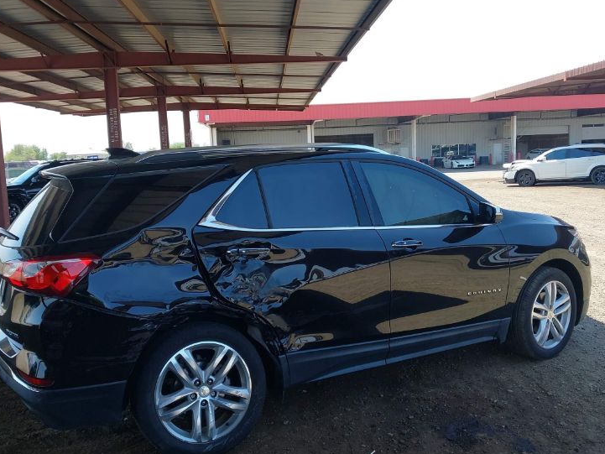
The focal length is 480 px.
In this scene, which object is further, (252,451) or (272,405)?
(272,405)

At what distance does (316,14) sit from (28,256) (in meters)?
9.01

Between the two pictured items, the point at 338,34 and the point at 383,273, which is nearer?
the point at 383,273

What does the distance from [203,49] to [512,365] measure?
475 inches

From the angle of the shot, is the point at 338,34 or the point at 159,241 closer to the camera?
the point at 159,241

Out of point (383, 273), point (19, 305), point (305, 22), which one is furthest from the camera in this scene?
point (305, 22)

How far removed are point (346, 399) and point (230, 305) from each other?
1308 millimetres

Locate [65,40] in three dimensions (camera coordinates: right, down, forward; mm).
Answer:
(-6028, -4745, 12113)

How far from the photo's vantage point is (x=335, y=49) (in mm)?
13115

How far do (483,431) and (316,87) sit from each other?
1728 cm

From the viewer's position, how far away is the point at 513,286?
154 inches

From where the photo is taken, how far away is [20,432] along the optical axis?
10.4 ft

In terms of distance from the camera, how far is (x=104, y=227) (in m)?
2.69

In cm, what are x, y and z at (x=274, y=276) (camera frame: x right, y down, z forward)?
(-17, 30, 295)

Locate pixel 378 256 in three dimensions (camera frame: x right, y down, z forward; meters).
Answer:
(0.51, 0.20, 3.30)

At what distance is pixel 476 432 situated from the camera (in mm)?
3141

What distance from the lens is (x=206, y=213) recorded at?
2.90m

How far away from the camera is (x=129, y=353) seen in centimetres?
262

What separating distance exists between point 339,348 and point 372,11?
8487 mm

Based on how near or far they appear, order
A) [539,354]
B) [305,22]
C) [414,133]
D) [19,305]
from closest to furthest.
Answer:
[19,305] → [539,354] → [305,22] → [414,133]

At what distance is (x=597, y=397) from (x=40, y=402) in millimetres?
3627

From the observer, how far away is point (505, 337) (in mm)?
4001

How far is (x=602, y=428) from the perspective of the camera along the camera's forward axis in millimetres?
3156
